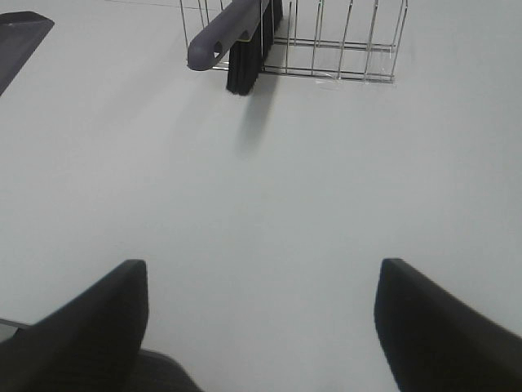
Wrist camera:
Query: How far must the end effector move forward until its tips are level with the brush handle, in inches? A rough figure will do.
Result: Approx. 15 inches.
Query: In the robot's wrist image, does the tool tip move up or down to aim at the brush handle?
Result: Up.
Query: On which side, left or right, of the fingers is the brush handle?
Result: Left.
